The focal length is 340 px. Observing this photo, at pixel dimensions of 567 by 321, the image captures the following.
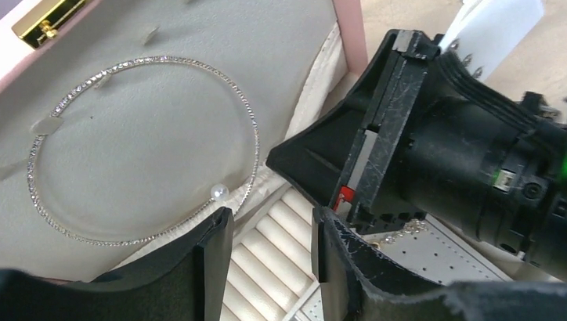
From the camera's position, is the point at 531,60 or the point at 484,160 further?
the point at 531,60

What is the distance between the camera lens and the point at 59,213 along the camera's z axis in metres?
0.154

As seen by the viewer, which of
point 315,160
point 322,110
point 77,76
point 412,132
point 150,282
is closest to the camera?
point 150,282

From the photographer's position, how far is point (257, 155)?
8.37 inches

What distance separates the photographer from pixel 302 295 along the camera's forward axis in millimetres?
230

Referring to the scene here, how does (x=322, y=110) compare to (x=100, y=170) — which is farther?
(x=322, y=110)

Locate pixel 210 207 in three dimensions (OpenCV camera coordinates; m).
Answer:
(-0.046, 0.030, 0.214)

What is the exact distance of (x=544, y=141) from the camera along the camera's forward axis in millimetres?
112

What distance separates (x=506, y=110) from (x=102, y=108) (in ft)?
0.501

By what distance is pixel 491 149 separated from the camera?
0.119 metres

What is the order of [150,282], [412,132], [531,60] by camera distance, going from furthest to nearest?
[531,60]
[412,132]
[150,282]

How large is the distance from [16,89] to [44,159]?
3.6 centimetres

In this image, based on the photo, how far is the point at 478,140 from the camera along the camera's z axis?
4.84 inches

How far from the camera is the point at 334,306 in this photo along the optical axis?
85 millimetres

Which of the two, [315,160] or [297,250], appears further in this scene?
[297,250]

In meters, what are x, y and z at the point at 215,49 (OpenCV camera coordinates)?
(-0.029, -0.048, 0.145)

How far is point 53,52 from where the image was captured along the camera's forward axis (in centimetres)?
10.4

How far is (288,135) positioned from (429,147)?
101 millimetres

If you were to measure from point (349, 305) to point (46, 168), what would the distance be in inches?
5.10

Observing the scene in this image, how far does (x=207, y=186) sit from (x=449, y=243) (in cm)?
16.0

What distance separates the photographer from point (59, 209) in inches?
6.01

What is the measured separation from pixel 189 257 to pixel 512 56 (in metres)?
0.369

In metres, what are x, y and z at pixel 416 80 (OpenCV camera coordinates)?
(0.052, -0.032, 0.131)
